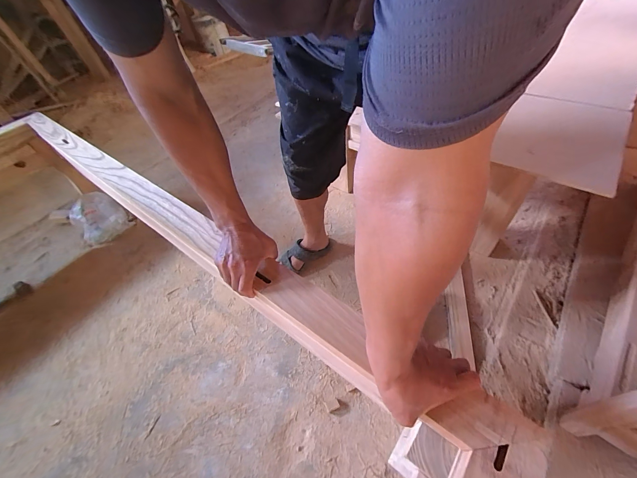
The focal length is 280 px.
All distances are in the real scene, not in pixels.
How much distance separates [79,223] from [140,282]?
18.63 inches

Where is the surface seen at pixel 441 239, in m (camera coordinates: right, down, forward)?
(0.082, 0.000, 0.185)

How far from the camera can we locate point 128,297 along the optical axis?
1037 millimetres

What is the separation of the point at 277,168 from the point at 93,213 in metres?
0.876

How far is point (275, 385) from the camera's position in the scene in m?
0.828

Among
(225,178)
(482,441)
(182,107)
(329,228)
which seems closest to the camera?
(482,441)

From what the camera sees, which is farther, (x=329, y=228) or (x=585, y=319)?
(x=329, y=228)

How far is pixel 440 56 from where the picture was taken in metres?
0.121

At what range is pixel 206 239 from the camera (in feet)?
1.970

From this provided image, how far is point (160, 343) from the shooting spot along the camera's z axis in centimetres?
93.6

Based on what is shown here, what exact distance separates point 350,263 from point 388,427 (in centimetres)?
53.9

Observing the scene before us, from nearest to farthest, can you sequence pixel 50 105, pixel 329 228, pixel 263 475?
pixel 263 475 → pixel 329 228 → pixel 50 105

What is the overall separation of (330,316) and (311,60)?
17.78 inches

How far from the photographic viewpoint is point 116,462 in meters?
0.732

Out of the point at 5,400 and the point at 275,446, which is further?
the point at 5,400

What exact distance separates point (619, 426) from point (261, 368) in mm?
809

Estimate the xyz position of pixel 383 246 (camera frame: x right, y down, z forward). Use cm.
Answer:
(5.1, 0.6, 21.6)

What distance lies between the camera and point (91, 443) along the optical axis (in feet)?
2.508

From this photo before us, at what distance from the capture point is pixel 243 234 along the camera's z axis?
49.5cm

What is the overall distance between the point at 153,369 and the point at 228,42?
158.0 centimetres

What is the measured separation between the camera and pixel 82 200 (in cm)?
124.7

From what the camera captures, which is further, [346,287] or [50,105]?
[50,105]

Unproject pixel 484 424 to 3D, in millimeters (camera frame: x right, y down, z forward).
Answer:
(203, 228, 338)
